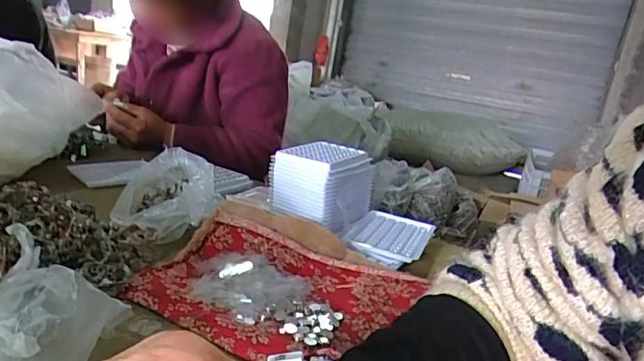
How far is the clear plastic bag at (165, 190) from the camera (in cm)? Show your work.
Opposite edges: (204, 158), (154, 242)
Physical size ~ 12.2 cm
Size in pixels = sqrt((204 - 154)**2 + (242 - 158)**2) = 98 px
Focal length ~ 470 px
Distance = focal length * physical size / size in pixels = 470 * 12.2 / 98 = 58.5 cm
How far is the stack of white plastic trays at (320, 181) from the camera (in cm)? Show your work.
Opposite edges: (269, 185), (372, 185)
Physical size ~ 14.5 cm
Size in pixels = 372 - 269 = 103 px
Distance = focal length * physical size / size in pixels = 470 * 14.5 / 103 = 66.2 cm
